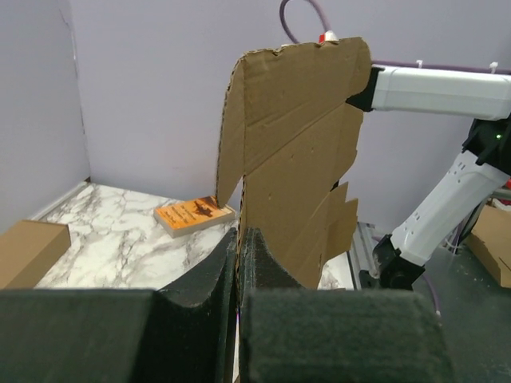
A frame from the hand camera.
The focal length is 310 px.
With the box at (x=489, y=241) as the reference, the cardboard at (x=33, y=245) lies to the left in the picture.
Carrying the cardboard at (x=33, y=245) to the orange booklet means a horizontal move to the right in the frame.
